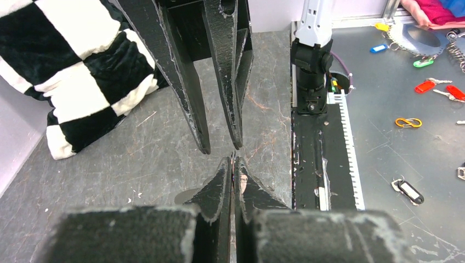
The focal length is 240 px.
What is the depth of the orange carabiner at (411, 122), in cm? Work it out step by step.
Actual span ≈ 5.5 cm
Opposite edges: (395, 122), (421, 123)
Apparent span = sqrt((421 - 395)^2 + (123 - 122)^2) = 26 px
Distance = focal length * actual span / apparent span = 240 * 5.5 / 26 = 50.8 cm
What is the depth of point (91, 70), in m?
0.56
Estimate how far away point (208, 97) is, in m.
0.67
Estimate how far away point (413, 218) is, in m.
0.41
